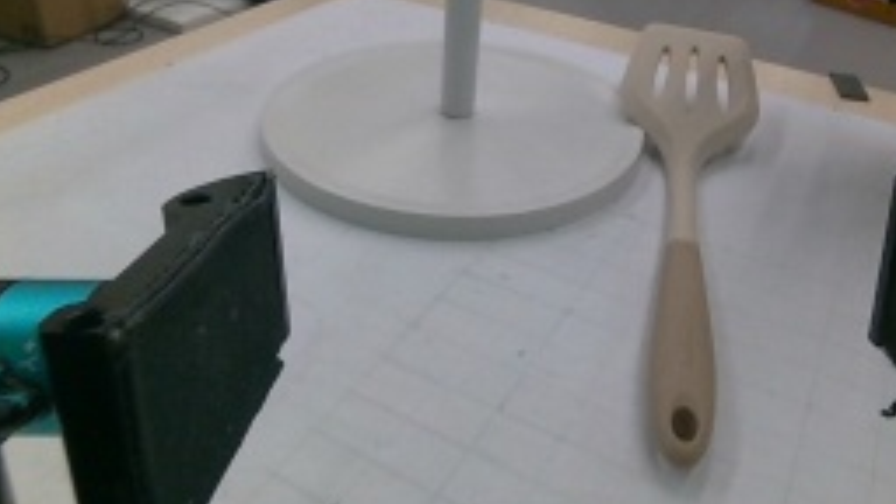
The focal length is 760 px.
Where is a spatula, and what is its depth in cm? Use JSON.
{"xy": [687, 92], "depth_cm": 46.1}
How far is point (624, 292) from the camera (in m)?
0.319
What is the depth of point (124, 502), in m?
0.066
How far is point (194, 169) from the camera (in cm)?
37.6
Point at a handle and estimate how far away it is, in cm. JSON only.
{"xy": [680, 369], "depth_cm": 26.4}
